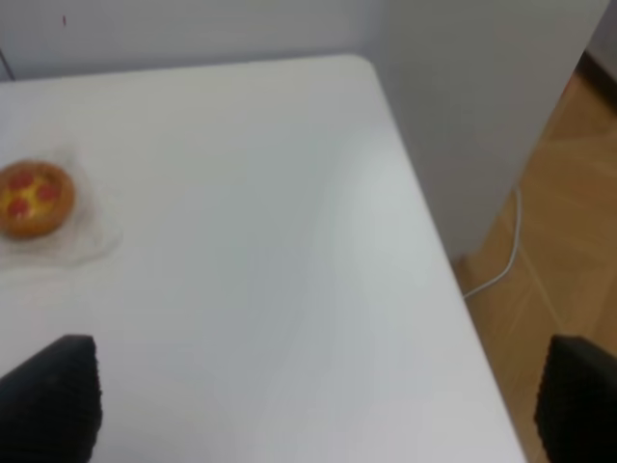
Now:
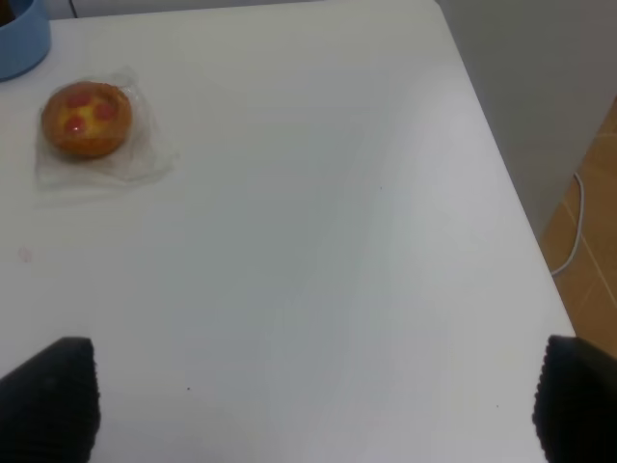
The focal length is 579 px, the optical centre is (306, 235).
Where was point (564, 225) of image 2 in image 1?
[503, 234]
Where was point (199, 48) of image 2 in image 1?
[141, 112]
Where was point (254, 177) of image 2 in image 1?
[199, 251]
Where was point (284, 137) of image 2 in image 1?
[228, 207]
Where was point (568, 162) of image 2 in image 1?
[502, 184]
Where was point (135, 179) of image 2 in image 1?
[81, 258]
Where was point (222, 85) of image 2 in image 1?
[165, 152]
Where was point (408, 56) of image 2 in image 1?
[344, 118]
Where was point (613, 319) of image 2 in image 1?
[549, 325]
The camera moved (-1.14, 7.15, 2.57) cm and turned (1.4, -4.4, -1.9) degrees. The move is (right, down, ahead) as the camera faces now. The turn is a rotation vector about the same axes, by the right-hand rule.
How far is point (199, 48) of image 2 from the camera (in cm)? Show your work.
Match in image 1: (141, 112)
Lens distortion: small
With the camera's turn undone = (141, 112) rotated by (-1.4, 4.4, 1.9) degrees = (193, 124)
Parallax in y = 124 - 48 = 76 px
Pixels from centre = 124 - 235 = -111 px
Depth = (focal length * move down - pixels from centre * move ahead) / parallax = (579 * 7.15 - (-111) * 2.57) / 76 = (4139.85 - (-285.27)) / 76 = 4425.12 / 76 = 58.2 cm
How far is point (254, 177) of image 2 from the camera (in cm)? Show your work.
Match in image 1: (199, 251)
Lens distortion: small
With the camera's turn undone = (199, 251) rotated by (-1.4, 4.4, 1.9) degrees = (244, 262)
Parallax in y = 262 - 177 = 85 px
Pixels from centre = 262 - 235 = 27 px
Depth = (focal length * move down - pixels from centre * move ahead) / parallax = (579 * 7.15 - 27 * 2.57) / 85 = (4139.85 - 69.39) / 85 = 4070.46 / 85 = 47.9 cm
